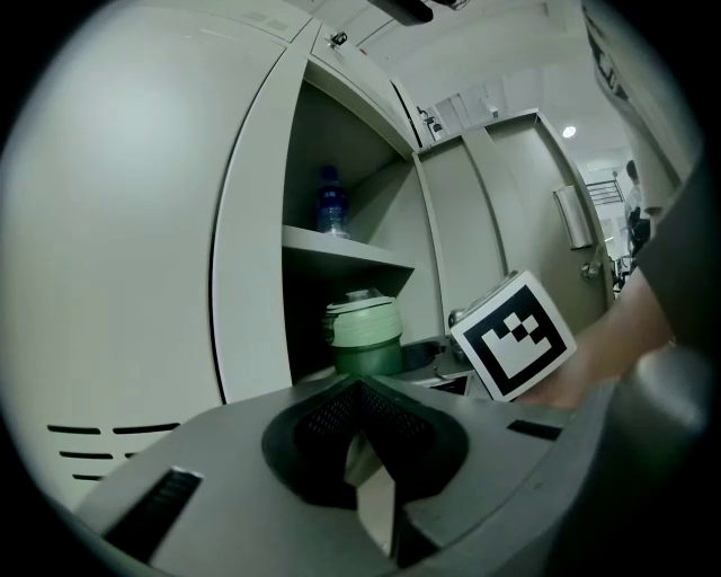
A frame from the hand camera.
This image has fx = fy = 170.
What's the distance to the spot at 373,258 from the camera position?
Around 216 millimetres.
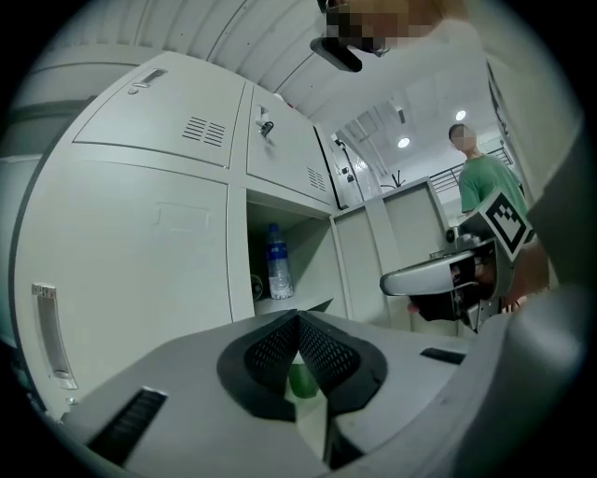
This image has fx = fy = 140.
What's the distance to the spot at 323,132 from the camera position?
Around 502 millimetres.
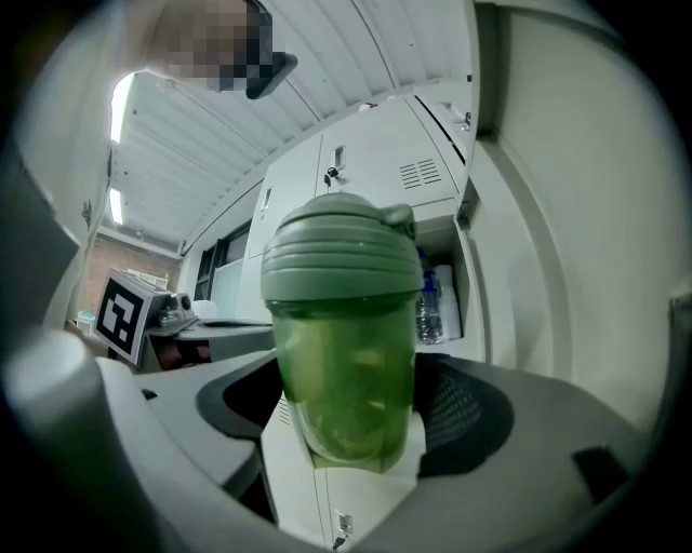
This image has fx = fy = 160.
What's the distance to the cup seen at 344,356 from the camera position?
Around 55 millimetres.
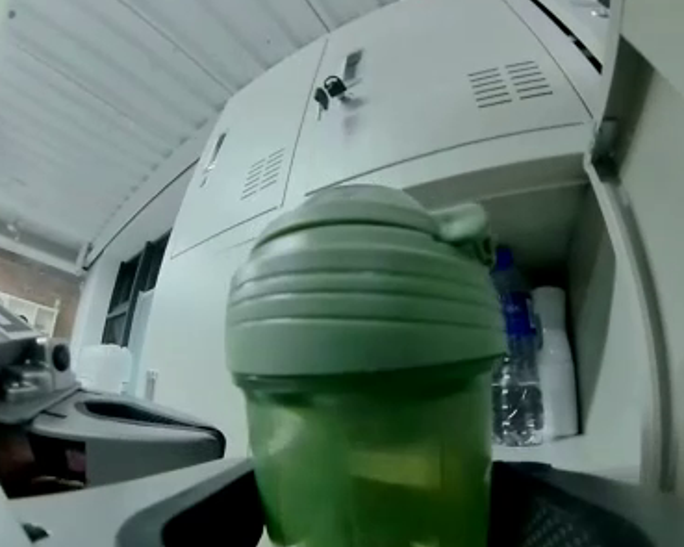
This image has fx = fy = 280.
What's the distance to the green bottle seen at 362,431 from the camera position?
Around 49 millimetres.
